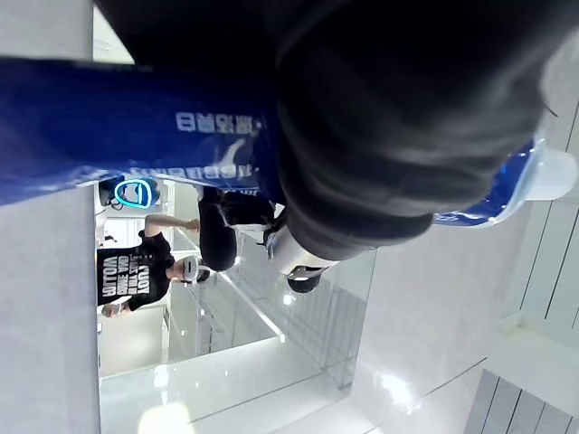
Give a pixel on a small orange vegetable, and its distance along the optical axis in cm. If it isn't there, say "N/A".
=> N/A
